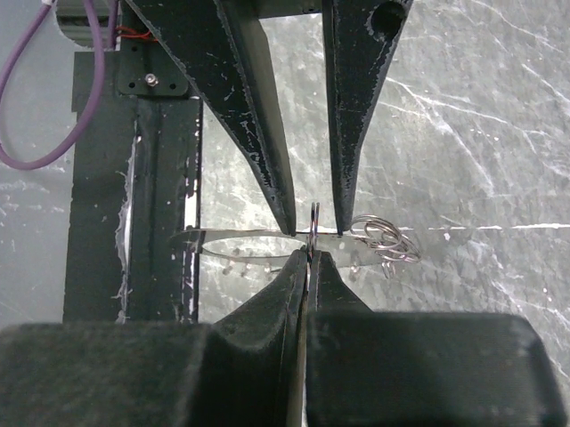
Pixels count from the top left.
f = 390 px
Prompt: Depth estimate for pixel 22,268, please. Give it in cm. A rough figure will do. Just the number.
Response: 39

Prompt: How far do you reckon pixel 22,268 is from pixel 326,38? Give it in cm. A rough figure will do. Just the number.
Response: 40

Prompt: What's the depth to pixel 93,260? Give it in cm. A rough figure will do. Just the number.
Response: 39

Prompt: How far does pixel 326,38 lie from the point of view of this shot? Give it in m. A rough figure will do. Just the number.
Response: 0.09

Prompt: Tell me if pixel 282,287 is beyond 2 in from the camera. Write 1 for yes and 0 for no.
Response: 1

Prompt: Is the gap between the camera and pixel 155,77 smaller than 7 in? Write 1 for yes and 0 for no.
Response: 0

